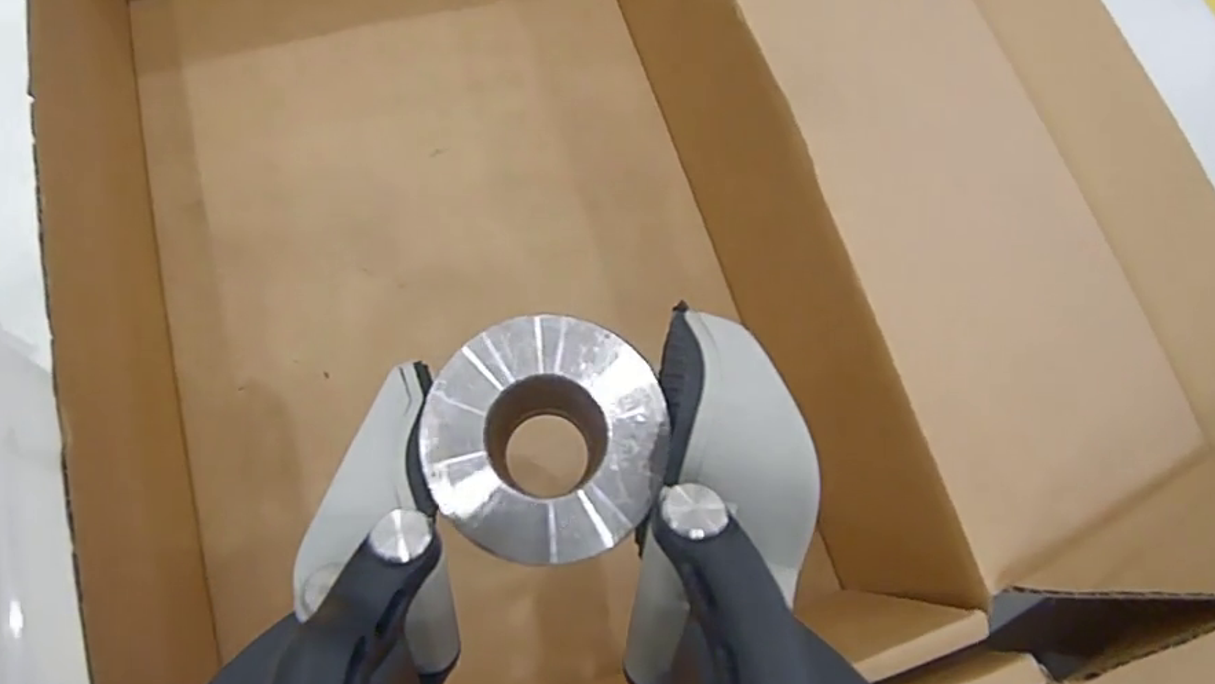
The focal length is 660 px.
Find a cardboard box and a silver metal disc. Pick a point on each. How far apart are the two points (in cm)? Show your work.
Cardboard box: at (388, 68), depth ≈ 26.5 cm
Silver metal disc: at (511, 361), depth ≈ 11.2 cm
Gap in the image plane ≈ 13.6 cm
Depth gap = 26.5 - 11.2 = 15.3 cm
Distance = sqrt(gap in the image plane^2 + depth gap^2) = sqrt(13.6^2 + 15.3^2) = 20.5 cm
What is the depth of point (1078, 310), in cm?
24.4
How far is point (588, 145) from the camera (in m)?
0.262
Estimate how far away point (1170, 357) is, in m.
0.278
